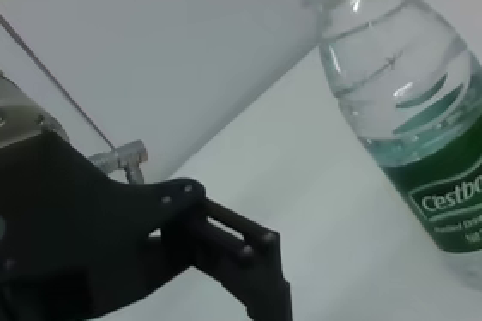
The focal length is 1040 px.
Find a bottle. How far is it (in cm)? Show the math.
Position in the image: (419, 102)
Endpoints: (365, 147), (480, 67)
Apparent span = sqrt((480 - 365)**2 + (147 - 67)**2) = 140 px
Actual span ~ 5.8 cm
Depth = focal length * actual span / apparent span = 1040 * 5.8 / 140 = 43.1 cm
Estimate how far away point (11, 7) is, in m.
0.839
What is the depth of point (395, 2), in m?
0.431
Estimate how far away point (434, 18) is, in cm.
43.8
